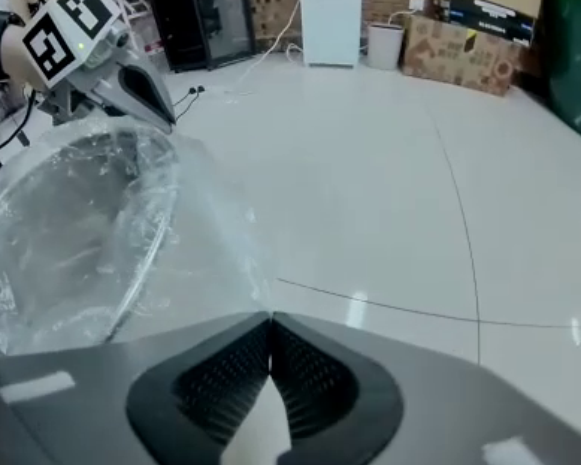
Input: Is point (377, 228) in front of point (266, 175), as seen from the camera? Reply YES or NO.
Output: YES.
Input: Can you tell me whether point (368, 263) or point (212, 41) is closer to the camera?
Output: Point (368, 263).
Input: How far into the scene is point (185, 91), counting from the camera?
Output: Around 98.8 cm.
Input: Say whether point (430, 296) is located less than 20 cm from the camera that shot this. Reply YES or NO.
Output: NO.
Input: What is the Euclidean distance between point (266, 175) and point (368, 263)?
Output: Around 32.0 cm.
